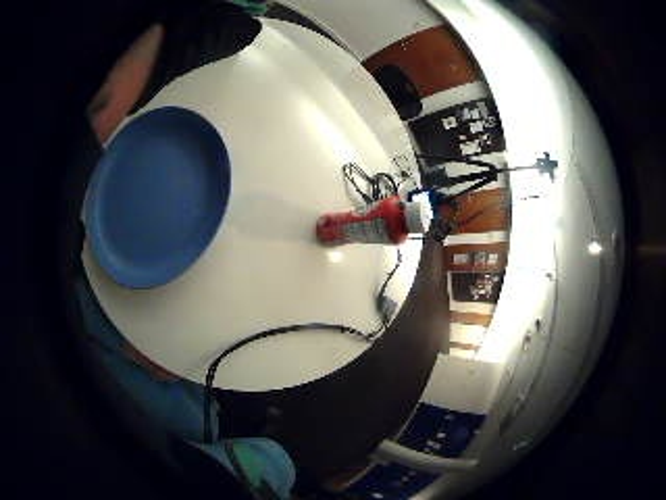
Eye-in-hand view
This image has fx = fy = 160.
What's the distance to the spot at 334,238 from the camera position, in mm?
Roughly 292 mm
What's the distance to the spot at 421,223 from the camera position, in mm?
Roughly 179 mm
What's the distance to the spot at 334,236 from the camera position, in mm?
Roughly 288 mm
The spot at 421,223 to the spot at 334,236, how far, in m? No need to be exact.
Roughly 0.16 m
